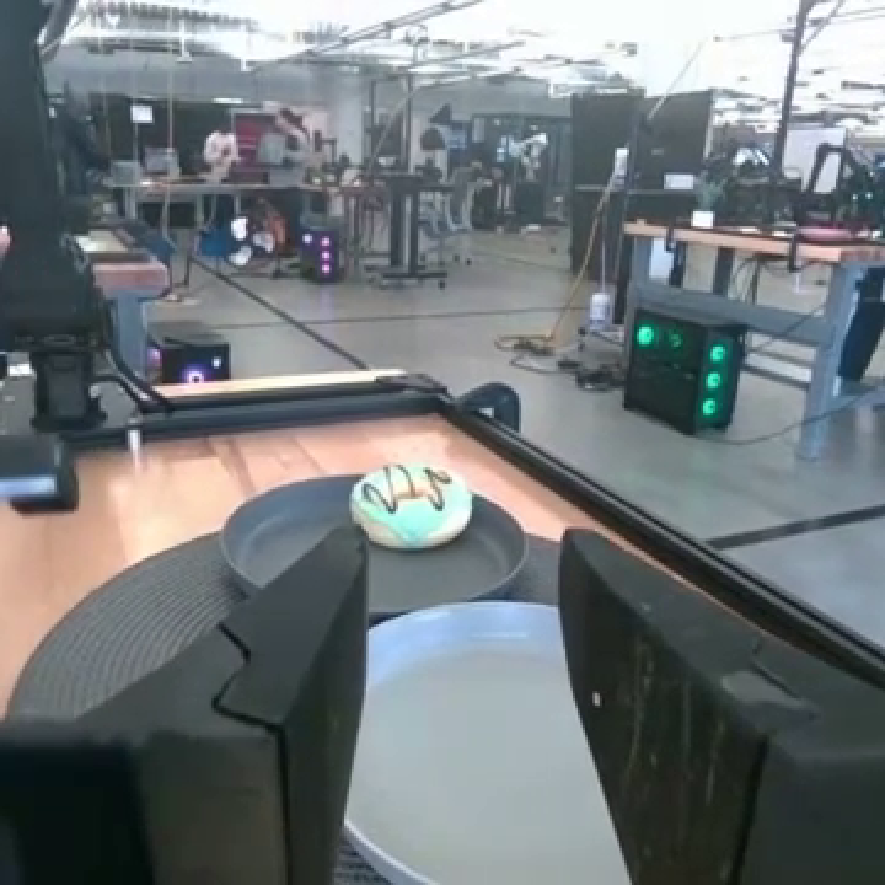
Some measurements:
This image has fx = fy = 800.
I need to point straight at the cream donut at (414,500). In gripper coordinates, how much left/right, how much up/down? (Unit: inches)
Right 0.2 inches / down 6.6 inches
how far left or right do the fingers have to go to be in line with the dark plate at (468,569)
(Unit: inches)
Right 1.5 inches
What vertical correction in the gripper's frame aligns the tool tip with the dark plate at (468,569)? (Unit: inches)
Down 7.7 inches
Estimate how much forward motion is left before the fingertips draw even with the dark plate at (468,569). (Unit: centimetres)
Around 34.6 centimetres
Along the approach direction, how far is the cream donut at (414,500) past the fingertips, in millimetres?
Around 388 millimetres
